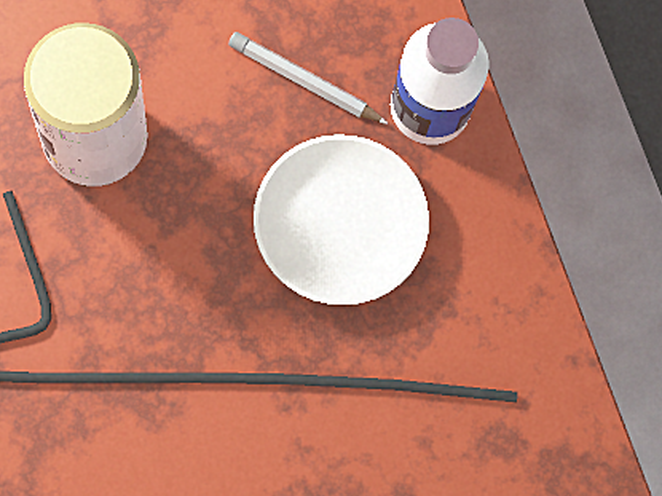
distance camera pixel (x=82, y=90)
A: 259 millimeters
B: 1071 millimeters
C: 128 millimeters
D: 527 millimeters

B

distance from camera to the pencil at (x=303, y=77)?
A: 690 millimeters
B: 398 millimeters
C: 1198 millimeters
D: 229 millimeters

C

Along the viewing direction, how far away is the bottle at (x=439, y=82)?
A: 1110 millimeters
B: 1807 millimeters
C: 4792 millimeters
D: 2943 millimeters

A

What's the range from the camera to the can at (x=86, y=102)?
A: 618 millimeters
B: 1069 millimeters

B

How far back from the lens is pixel (x=281, y=267)?
A: 1163 millimeters
B: 554 millimeters

A

Range to pixel (x=147, y=420)?
A: 1152 millimeters
B: 426 millimeters
C: 1894 millimeters
D: 700 millimeters

A

